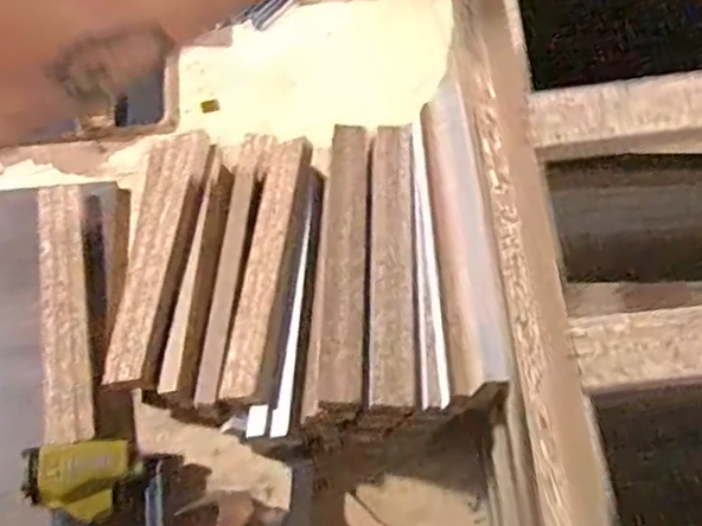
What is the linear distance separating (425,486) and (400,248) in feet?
0.819

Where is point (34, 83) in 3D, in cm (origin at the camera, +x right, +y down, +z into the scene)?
(-15.7, -8.9, 36.9)

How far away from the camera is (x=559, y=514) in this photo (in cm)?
35.7

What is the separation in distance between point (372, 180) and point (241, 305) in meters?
0.186

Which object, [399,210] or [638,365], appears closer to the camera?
[638,365]

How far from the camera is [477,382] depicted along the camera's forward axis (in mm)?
603

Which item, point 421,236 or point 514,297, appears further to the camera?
point 421,236

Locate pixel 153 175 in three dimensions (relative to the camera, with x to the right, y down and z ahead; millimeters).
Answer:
(-227, -100, 849)

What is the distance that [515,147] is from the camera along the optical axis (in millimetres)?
440

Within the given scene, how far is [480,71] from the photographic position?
46.0 cm

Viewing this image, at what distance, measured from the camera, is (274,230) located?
785 mm

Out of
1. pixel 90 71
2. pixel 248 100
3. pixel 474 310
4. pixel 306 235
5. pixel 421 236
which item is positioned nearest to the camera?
pixel 90 71

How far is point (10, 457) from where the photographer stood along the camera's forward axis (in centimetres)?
74.1

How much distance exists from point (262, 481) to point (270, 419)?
9.6cm

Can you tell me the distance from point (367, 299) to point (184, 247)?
8.91 inches

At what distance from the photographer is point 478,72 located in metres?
0.461

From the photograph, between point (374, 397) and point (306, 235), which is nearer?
point (374, 397)

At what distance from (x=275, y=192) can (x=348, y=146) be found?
97mm

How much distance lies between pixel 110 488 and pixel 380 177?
0.398 m

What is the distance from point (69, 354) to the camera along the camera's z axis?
2.498 feet

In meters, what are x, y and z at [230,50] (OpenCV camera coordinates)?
(-0.164, -0.292, 1.005)

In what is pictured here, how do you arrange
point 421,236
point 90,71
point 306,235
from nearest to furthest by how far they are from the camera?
point 90,71 → point 421,236 → point 306,235

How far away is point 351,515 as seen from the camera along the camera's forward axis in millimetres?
730
